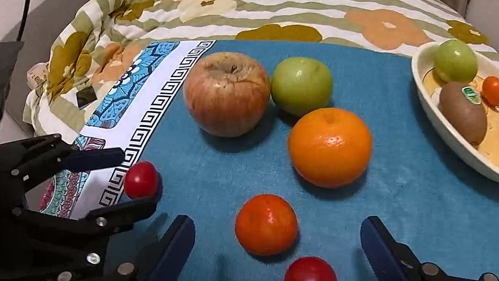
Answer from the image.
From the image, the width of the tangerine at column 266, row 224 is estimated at 4 cm.
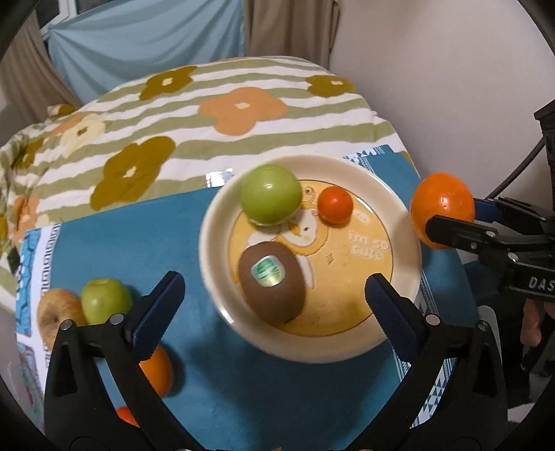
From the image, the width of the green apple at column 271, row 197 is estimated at 5 cm.
